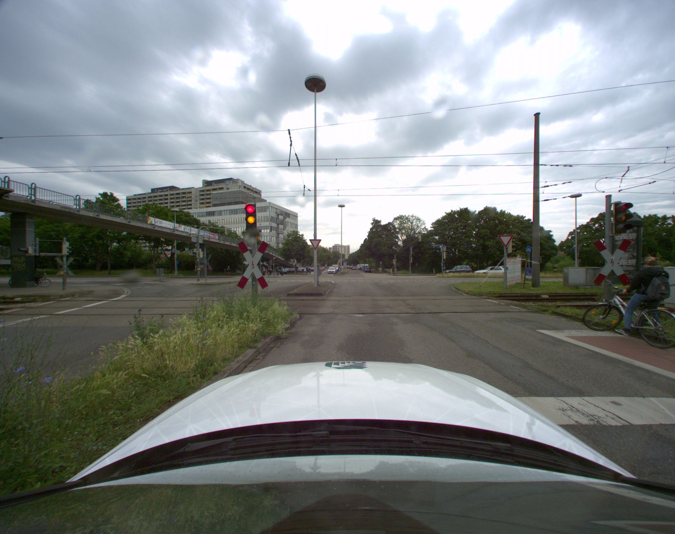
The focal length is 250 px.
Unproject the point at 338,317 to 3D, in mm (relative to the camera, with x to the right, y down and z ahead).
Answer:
(-118, 1573, 7709)

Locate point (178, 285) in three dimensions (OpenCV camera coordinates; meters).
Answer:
(-12.79, 1.53, 19.73)

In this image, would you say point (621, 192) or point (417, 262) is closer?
point (621, 192)

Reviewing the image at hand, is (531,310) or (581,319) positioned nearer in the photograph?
(581,319)

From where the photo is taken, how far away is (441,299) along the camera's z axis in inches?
456

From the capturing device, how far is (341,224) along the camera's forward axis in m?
53.0

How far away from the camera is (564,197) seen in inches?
579

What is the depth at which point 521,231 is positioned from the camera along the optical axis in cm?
5793

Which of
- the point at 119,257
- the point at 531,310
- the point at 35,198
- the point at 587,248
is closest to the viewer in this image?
the point at 531,310

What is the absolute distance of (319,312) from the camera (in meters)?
8.55

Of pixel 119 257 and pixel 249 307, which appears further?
pixel 119 257

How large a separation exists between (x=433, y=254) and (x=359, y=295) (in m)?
54.0

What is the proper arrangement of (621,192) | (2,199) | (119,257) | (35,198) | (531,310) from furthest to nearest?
(119,257) > (35,198) > (2,199) > (621,192) > (531,310)

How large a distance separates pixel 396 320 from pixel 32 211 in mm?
26081

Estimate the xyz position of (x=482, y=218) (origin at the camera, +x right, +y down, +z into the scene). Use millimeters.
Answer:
(29024, -9549, 52395)

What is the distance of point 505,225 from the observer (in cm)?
4994

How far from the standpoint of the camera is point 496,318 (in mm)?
7212

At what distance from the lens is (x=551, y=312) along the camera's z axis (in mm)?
7843

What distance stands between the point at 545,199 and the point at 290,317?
679 inches

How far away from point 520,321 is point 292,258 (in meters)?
48.0

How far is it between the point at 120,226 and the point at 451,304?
29.7 meters

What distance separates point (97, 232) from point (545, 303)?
6328cm

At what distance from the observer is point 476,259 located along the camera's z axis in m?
59.1
